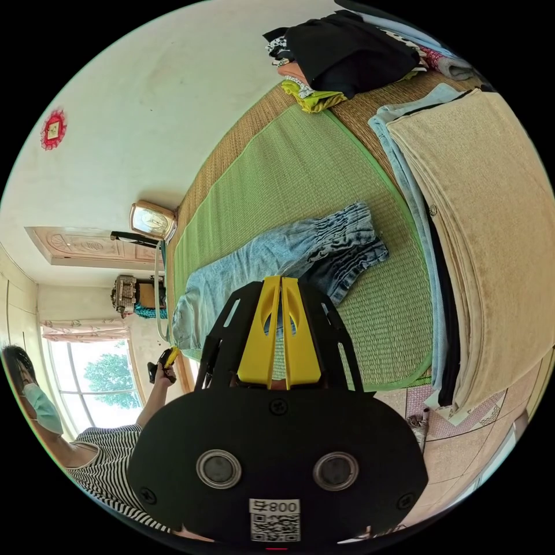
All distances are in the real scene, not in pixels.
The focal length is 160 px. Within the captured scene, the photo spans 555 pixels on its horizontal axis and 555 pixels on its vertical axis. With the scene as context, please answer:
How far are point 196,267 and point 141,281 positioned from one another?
2.458m

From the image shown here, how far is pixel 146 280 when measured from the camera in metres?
2.302

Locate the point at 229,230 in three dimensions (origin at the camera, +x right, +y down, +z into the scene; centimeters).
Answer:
(-15.2, -16.9, 50.0)

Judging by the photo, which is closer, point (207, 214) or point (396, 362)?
point (396, 362)

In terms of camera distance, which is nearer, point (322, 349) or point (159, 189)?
point (322, 349)

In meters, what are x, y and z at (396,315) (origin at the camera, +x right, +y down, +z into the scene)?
(0.173, 0.047, 0.193)

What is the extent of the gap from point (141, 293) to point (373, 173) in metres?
3.054

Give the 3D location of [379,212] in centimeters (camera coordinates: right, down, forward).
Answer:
(16.2, -10.9, 21.1)

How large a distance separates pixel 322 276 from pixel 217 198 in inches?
21.50

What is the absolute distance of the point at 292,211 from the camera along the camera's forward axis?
330mm

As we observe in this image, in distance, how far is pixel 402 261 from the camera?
0.621 ft

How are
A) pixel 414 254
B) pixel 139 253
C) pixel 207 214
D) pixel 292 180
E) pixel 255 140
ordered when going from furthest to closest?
1. pixel 139 253
2. pixel 207 214
3. pixel 255 140
4. pixel 292 180
5. pixel 414 254

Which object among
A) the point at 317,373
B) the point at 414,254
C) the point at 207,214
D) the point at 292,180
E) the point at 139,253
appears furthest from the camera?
the point at 139,253

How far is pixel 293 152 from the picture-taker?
32.7 cm

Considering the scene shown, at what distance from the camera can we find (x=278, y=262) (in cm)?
34.0

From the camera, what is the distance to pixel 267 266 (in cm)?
36.4

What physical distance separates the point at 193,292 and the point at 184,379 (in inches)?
133.82

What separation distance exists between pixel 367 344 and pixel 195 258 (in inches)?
28.61

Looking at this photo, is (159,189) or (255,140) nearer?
(255,140)

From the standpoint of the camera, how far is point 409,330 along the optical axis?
17.8 centimetres

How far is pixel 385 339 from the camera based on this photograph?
20.2 cm

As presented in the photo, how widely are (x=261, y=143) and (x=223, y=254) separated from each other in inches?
15.35

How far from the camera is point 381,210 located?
0.208 metres
